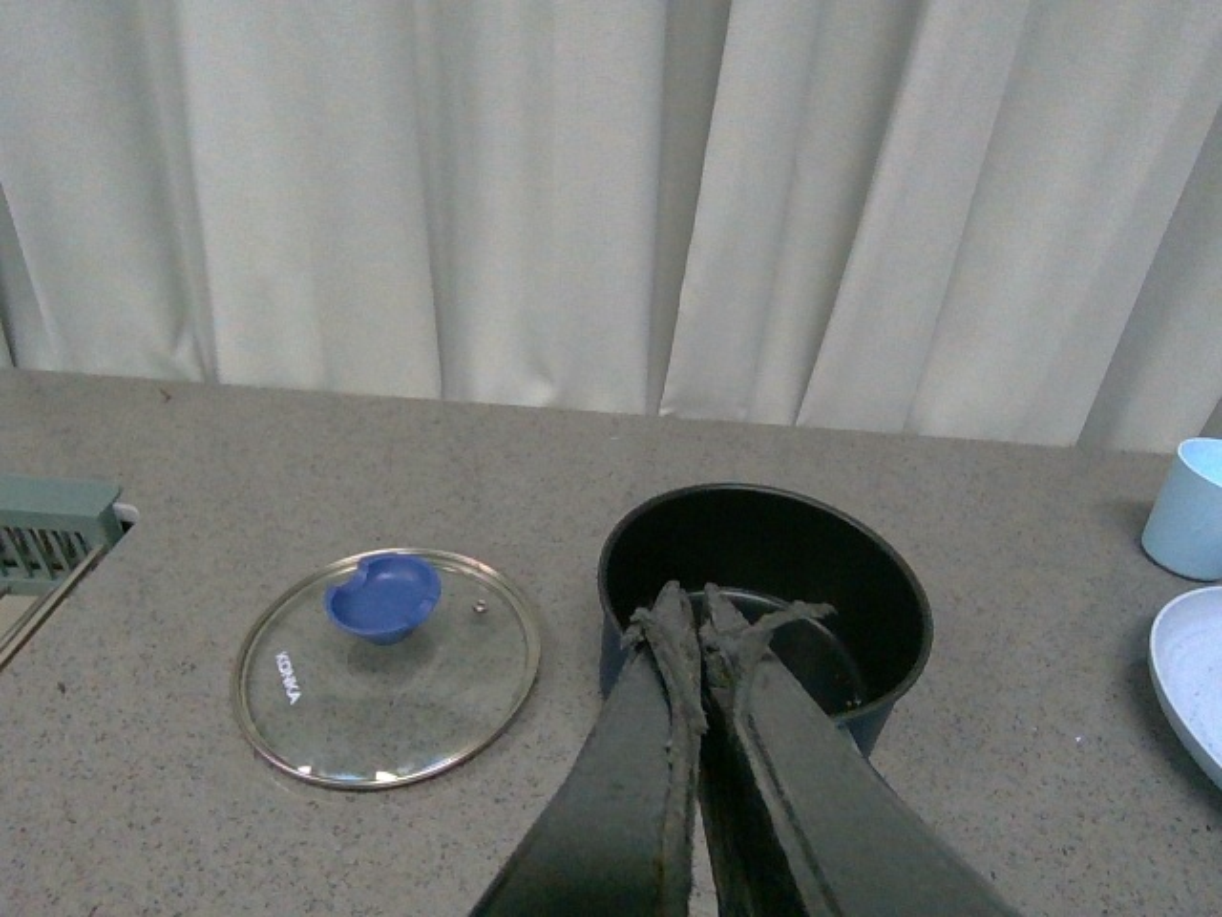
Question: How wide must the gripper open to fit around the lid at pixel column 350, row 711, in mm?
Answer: About 169 mm.

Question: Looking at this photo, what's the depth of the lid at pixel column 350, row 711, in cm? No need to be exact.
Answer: About 41 cm.

